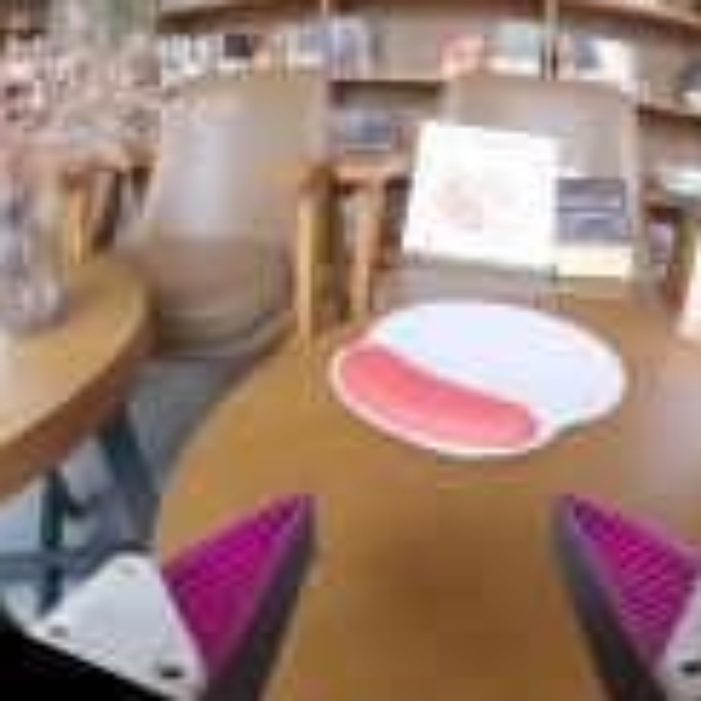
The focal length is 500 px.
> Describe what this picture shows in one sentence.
A gripper with magenta ridged fingers faces a round wooden table holding a white and pink mouse pad, with chairs and bookshelves behind it.
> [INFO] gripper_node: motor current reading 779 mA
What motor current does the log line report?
The log line reports a motor current of 779 mA.
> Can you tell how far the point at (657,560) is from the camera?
97 mm
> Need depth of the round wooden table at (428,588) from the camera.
232 mm
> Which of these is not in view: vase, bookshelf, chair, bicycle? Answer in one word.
Bicycle
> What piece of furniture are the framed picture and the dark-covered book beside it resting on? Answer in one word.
Chair
